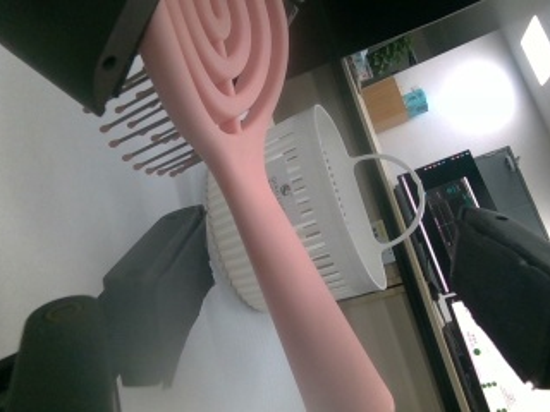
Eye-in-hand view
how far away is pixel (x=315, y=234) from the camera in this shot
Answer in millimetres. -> ~248 millimetres
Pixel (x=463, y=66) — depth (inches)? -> ~148.1 inches
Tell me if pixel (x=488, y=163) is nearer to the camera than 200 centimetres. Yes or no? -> no
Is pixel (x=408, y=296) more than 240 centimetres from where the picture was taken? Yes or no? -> no
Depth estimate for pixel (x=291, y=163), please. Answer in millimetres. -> ~259 millimetres
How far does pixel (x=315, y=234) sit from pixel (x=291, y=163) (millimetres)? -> ~52 millimetres
